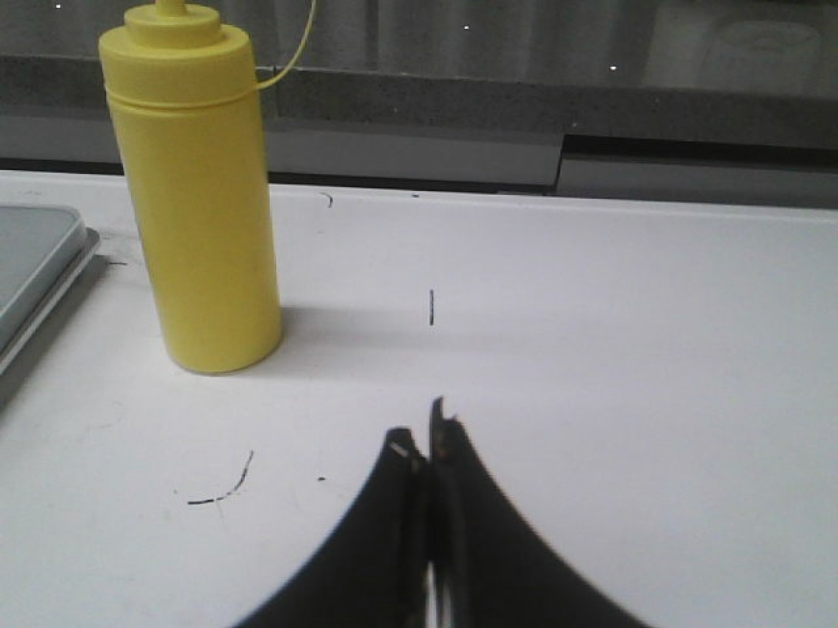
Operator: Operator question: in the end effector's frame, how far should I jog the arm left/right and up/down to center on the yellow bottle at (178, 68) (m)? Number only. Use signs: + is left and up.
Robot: (0.095, 0.066)
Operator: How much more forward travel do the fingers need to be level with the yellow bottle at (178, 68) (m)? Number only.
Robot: 0.167
